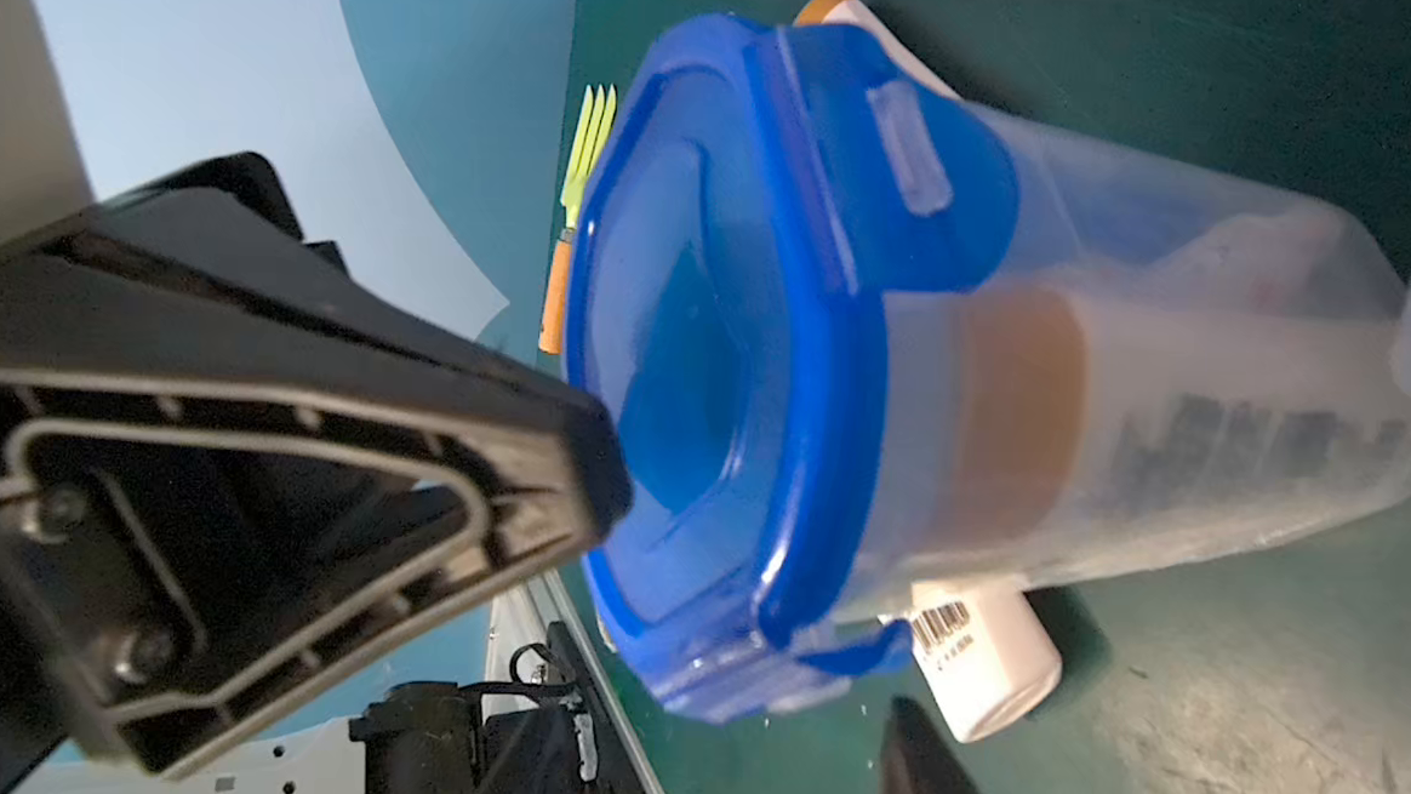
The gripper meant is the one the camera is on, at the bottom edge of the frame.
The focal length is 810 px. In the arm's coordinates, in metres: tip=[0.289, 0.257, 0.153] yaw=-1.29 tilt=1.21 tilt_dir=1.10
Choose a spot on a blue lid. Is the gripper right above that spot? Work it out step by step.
Blue lid: pixel (795, 188)
Spot straight below the gripper: (1370, 660)
Gap right in the picture ≈ 0.018 m (measured in the arm's xy plane; from this camera angle, the point appears left of the landing spot)
Gap up in the picture ≈ 0.060 m
Picture right, in the arm's axes = (cos(yaw), sin(yaw)) = (cos(-1.29), sin(-1.29)) = (0.277, -0.961)
Picture up, in the arm's axes = (-sin(yaw), cos(yaw)) = (0.961, 0.277)
Move = gap right × picture right + gap up × picture up = 0.018 × (0.277, -0.961) + 0.060 × (0.961, 0.277) = (0.063, -0.001) m
Goal = tip + move = (0.289, 0.257) + (0.063, -0.001) = (0.352, 0.256) m
Distance to move = √(0.063² + (-0.001)²) = 0.063 m
Lined up (within 0.02 m)? 0.063 ≥ 0.02, so no
